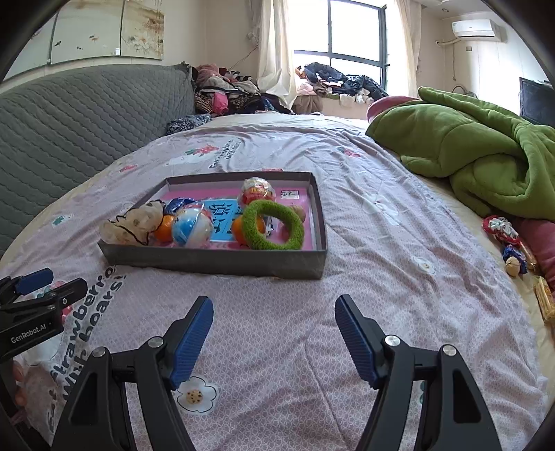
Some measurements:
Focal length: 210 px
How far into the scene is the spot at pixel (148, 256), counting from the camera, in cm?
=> The camera is 22 cm from the spot at pixel (148, 256).
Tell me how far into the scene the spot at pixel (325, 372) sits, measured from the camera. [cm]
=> About 13 cm.
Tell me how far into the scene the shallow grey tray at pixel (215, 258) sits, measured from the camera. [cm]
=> 21 cm from the camera.
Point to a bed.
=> (364, 215)
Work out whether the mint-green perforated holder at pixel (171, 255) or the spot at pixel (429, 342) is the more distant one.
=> The camera can't see the mint-green perforated holder from here.
